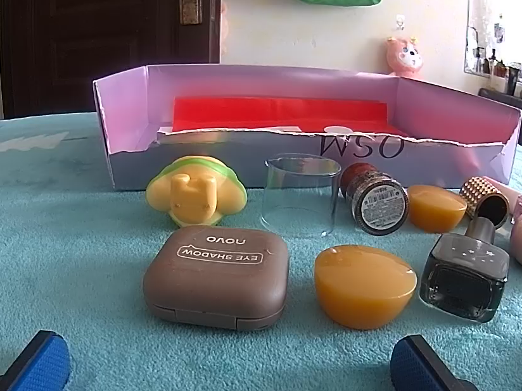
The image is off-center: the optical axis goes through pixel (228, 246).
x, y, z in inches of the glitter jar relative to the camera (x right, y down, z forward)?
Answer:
(2.9, -0.5, 7.2)
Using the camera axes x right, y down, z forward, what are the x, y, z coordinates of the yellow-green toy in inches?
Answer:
(-0.5, -0.5, 6.7)
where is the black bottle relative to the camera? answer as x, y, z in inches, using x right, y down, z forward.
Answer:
(3.4, 0.7, 4.8)
